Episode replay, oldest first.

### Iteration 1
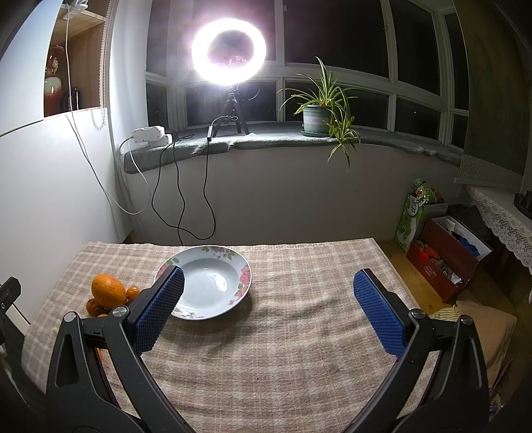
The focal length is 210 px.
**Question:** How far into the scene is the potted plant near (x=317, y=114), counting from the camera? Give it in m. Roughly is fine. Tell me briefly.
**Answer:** 0.64 m or so.

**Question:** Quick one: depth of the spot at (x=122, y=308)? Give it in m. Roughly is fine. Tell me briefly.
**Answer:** It's roughly 0.06 m from the lens.

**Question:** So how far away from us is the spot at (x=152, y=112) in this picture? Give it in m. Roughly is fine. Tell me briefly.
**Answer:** Looks like 0.99 m.


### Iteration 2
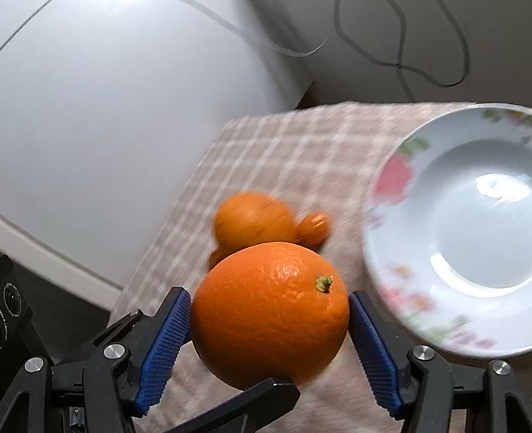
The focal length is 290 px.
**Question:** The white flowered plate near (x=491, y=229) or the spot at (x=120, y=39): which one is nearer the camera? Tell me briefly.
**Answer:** Should be the white flowered plate near (x=491, y=229).

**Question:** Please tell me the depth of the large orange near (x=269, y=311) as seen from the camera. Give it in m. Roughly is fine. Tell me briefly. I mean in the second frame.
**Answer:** That's 0.09 m.

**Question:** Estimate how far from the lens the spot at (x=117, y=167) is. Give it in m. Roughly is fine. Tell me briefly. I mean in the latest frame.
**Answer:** I'd estimate 0.41 m.


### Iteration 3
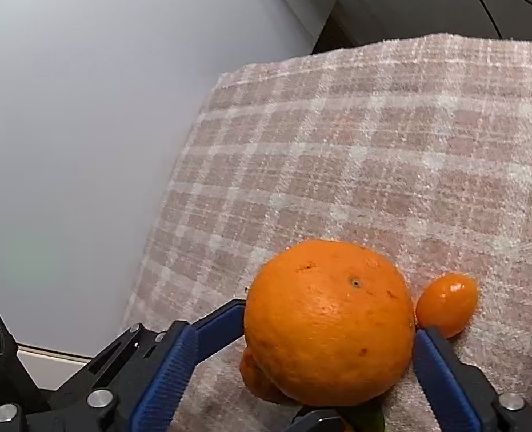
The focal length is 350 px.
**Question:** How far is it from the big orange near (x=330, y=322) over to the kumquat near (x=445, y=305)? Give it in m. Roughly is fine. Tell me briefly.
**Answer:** It comes to 0.05 m.


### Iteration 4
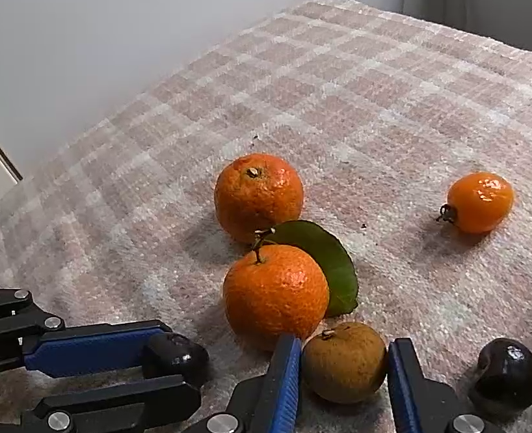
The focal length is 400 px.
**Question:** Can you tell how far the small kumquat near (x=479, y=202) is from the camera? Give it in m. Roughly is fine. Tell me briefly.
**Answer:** The depth is 0.14 m.

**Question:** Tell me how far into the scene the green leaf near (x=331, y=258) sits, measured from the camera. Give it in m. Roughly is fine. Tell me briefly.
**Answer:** The depth is 0.15 m.

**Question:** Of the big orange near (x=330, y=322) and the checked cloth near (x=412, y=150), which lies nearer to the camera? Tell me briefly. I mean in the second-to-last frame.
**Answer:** The big orange sits closer.

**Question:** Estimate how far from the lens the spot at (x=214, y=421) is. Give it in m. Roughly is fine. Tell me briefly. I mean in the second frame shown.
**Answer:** 0.08 m, roughly.

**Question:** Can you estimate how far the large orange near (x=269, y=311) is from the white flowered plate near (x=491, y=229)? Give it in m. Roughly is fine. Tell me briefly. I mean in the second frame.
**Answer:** I get 0.16 m.

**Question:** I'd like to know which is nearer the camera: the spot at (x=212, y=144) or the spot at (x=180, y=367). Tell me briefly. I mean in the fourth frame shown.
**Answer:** Looks like the spot at (x=180, y=367).

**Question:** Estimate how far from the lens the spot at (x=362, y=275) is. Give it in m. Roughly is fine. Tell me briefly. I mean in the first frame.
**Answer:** Close to 0.10 m.

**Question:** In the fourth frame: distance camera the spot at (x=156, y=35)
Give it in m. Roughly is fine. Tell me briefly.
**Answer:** It's roughly 0.34 m from the lens.

